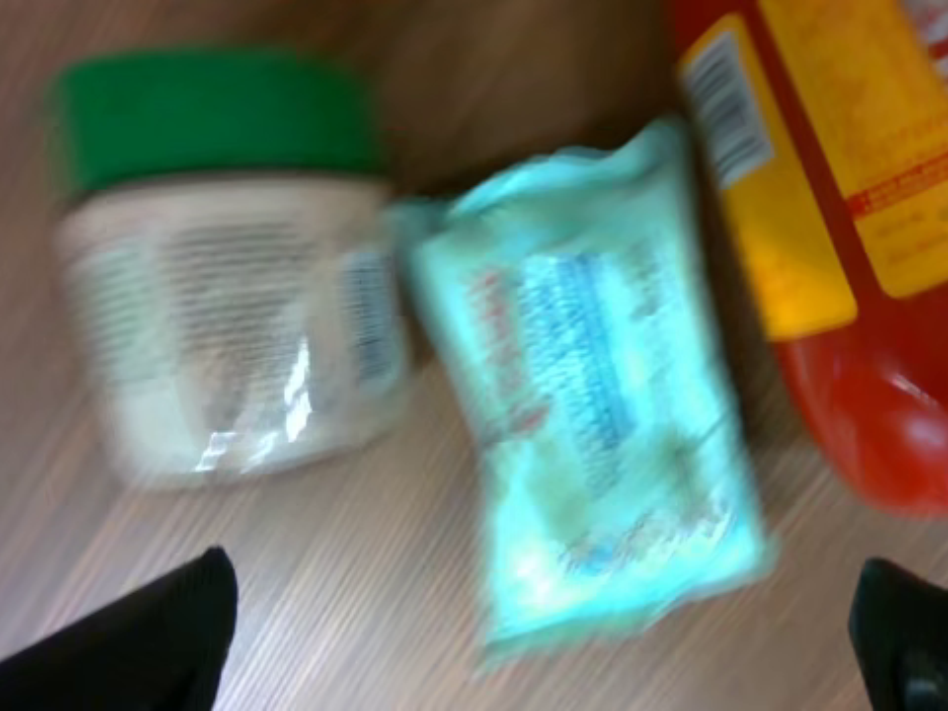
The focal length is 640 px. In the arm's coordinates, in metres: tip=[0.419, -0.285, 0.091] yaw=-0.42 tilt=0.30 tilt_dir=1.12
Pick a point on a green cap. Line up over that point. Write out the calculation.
Green cap: pixel (168, 111)
Where the gripper would land: (542, 457)
Offset right in the picture ≈ -0.071 m
Offset up in the picture ≈ 0.077 m
Picture right, in the arm's axes = (cos(yaw), sin(yaw)) = (cos(-0.42), sin(-0.42)) = (0.913, -0.408)
Picture up, in the arm's axes = (-sin(yaw), cos(yaw)) = (0.408, 0.913)
Move = offset right × picture right + offset up × picture up = -0.071 × (0.913, -0.408) + 0.077 × (0.408, 0.913) = (-0.033, 0.099) m
Goal = tip + move = (0.419, -0.285) + (-0.033, 0.099) = (0.386, -0.186) m
Length of the move = √((-0.033)² + 0.099²) = 0.104 m
Lined up before moving (within 0.02 m)? 0.104 ≥ 0.02, so no
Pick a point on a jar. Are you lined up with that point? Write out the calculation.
Jar: pixel (226, 249)
Where the gripper would land: (542, 457)
Offset right in the picture ≈ -0.060 m
Offset up in the picture ≈ 0.051 m
Picture right, in the arm's axes = (cos(yaw), sin(yaw)) = (cos(-0.42), sin(-0.42)) = (0.913, -0.408)
Picture up, in the arm's axes = (-sin(yaw), cos(yaw)) = (0.408, 0.913)
Move = offset right × picture right + offset up × picture up = -0.060 × (0.913, -0.408) + 0.051 × (0.408, 0.913) = (-0.034, 0.071) m
Goal = tip + move = (0.419, -0.285) + (-0.034, 0.071) = (0.385, -0.214) m
Length of the move = √((-0.034)² + 0.071²) = 0.079 m
Lined up (within 0.02 m)? 0.079 ≥ 0.02, so no
